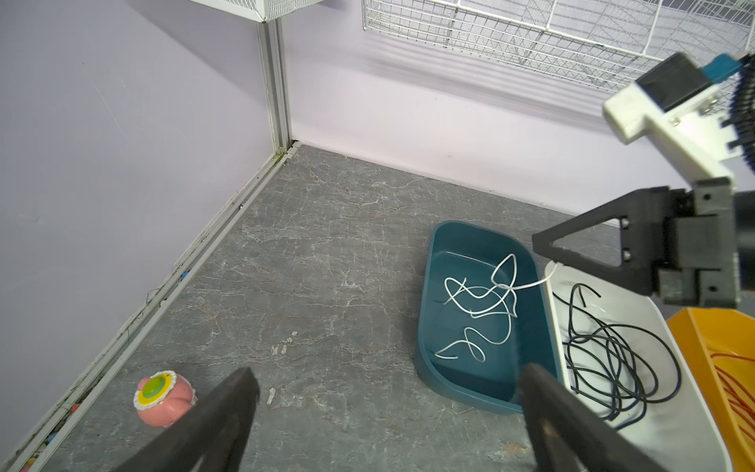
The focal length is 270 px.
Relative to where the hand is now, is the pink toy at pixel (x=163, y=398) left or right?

left

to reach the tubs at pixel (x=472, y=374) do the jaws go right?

yes

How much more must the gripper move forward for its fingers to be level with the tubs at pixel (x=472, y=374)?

0.166 m

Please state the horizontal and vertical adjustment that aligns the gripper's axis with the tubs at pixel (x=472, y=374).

0.118 m right, then 0.217 m down

